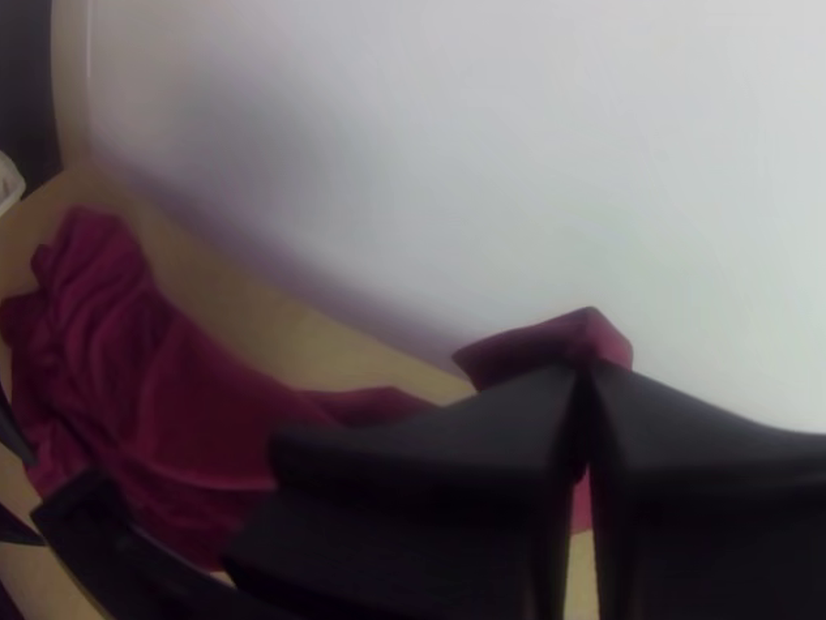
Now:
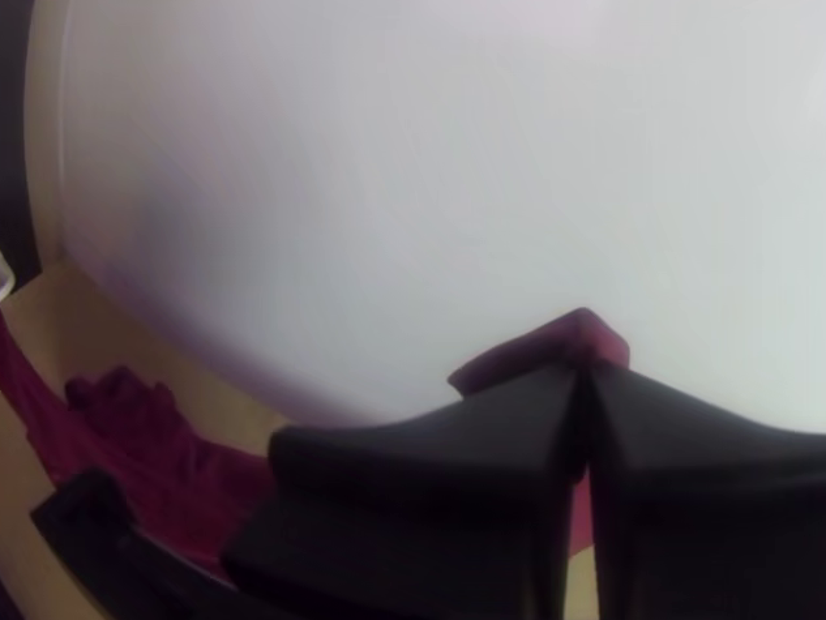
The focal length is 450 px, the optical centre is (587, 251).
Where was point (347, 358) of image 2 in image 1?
[401, 243]
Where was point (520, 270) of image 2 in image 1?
[635, 127]
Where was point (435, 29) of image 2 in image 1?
out of view
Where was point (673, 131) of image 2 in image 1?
out of view
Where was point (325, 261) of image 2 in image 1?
[385, 120]
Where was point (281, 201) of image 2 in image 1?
[335, 51]
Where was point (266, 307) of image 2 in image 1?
[307, 185]
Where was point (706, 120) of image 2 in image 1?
out of view
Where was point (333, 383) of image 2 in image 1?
[381, 275]
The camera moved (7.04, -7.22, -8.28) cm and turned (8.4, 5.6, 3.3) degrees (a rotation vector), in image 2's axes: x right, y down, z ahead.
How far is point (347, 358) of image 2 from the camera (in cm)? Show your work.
Match in image 1: (401, 243)
Lens distortion: too large to triangulate
Depth by eye ≈ 53.3 cm
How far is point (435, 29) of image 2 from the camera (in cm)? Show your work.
Match in image 1: out of view, so can't triangulate
Depth by eye ≈ 37.5 cm
